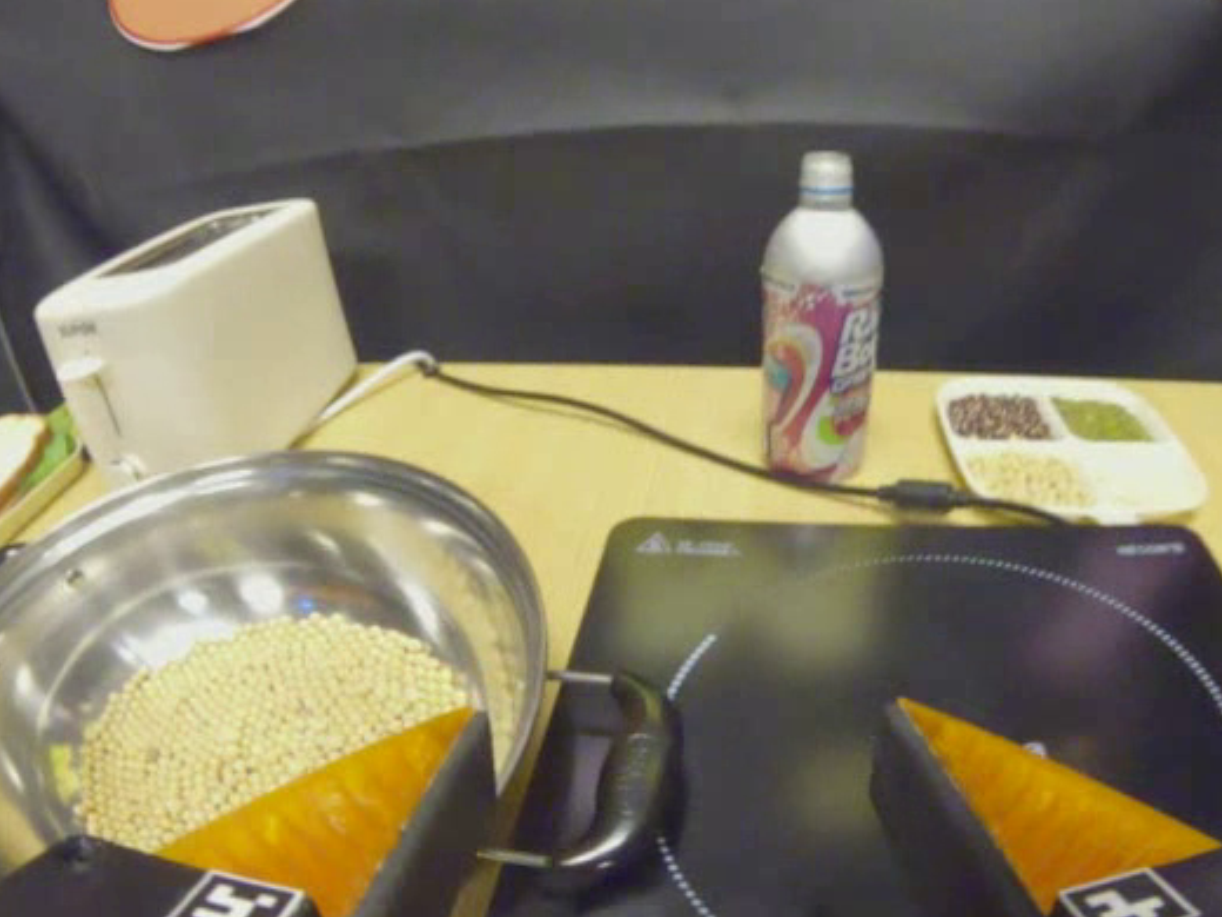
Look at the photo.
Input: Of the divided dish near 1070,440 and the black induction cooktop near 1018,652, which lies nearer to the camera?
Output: the black induction cooktop
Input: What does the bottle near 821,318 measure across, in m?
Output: about 0.065 m
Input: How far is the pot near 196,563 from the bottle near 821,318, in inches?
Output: about 14.0 in
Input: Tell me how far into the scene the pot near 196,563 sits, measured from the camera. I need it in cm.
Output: about 31.8 cm
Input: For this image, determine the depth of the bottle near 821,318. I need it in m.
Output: about 0.389 m
